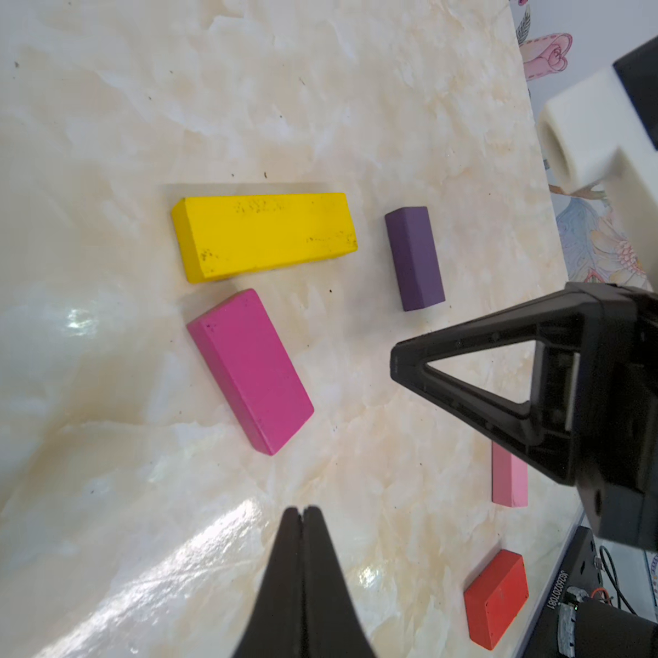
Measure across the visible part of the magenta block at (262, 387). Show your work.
Physical size: about 6.0 cm
Edges: (219, 305), (289, 438)
Apparent size = sqrt((289 - 219)^2 + (438 - 305)^2) = 150 px
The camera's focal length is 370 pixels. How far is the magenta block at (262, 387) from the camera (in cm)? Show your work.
Depth = focal length * physical size / apparent size = 370 * 6.0 / 150 = 14.8 cm
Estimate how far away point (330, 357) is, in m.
0.196
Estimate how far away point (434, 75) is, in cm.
30.0
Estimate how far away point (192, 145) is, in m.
0.159
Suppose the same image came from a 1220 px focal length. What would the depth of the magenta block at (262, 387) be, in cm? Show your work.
Depth = focal length * physical size / apparent size = 1220 * 6.0 / 150 = 48.8 cm
